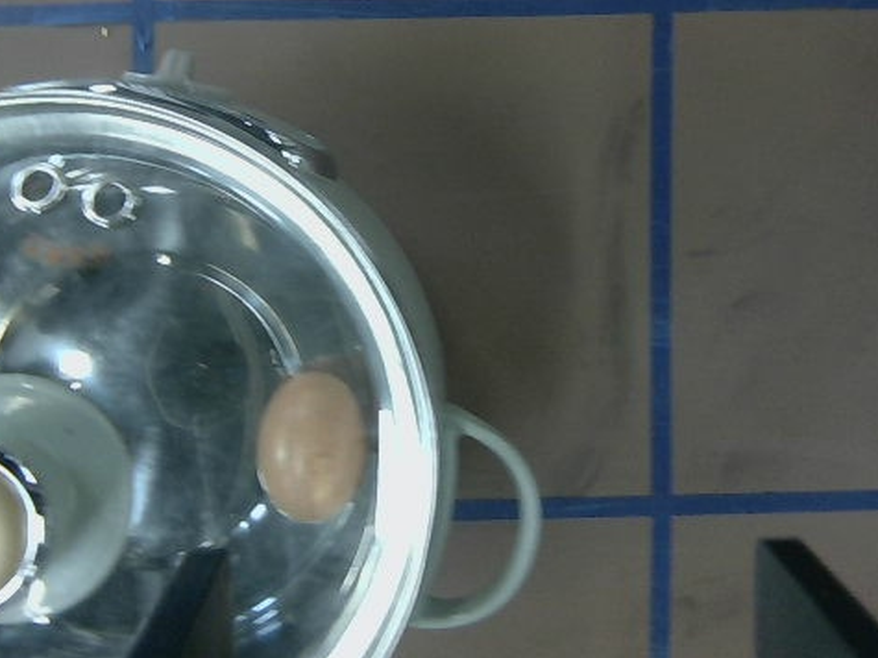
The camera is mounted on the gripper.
### If you use the lid as a reference, is the egg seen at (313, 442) on the left or the right in the photo?
right

### Does the egg have a width below 0.7 inches?
no

